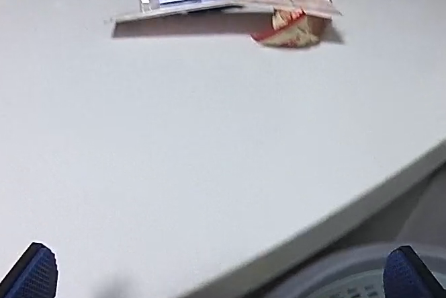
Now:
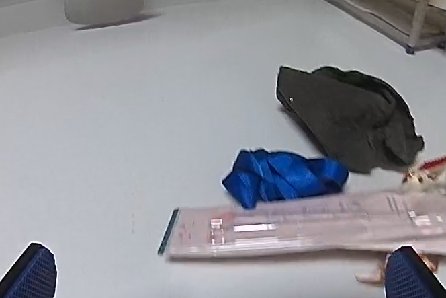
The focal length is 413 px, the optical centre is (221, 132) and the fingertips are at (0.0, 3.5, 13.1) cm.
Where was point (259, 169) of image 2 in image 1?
out of view
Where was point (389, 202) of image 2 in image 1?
out of view
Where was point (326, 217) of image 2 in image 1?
out of view
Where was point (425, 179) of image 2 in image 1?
out of view
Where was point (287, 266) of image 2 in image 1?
[201, 35]
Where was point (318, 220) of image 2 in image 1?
out of view
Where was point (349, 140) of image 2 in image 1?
out of view
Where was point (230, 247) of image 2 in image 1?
[155, 11]
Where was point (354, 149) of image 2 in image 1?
out of view
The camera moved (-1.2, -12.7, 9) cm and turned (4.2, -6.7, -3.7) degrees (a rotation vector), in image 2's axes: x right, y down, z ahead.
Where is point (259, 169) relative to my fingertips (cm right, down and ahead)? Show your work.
Same point in image 1: out of view, so can't triangulate
Depth by eye: about 25.7 cm
Right of the camera = (x - centre x) * depth / focal length = (259 - 221) * 25.7 / 413 = 2.4 cm
Down from the camera = (y - centre y) * depth / focal length = (169 - 132) * 25.7 / 413 = 2.3 cm
From the fingertips = (right, down, depth) - fingertips = (2.4, 2.3, 25.7) - (0.0, 3.5, 13.1) = (2.4, -1.2, 12.6) cm
Would the fingertips close on that exact spot? no
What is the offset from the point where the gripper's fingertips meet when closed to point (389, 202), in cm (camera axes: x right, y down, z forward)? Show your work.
Same point in image 1: out of view, so can't triangulate
Depth by eye: about 23.0 cm
Right of the camera: about 10.0 cm
Down from the camera: about 4.2 cm
From the fingertips = (right, down, depth) - fingertips = (10.0, 4.2, 23.0) - (0.0, 3.5, 13.1) = (10.0, 0.7, 9.9) cm
Would the fingertips close on that exact spot? no
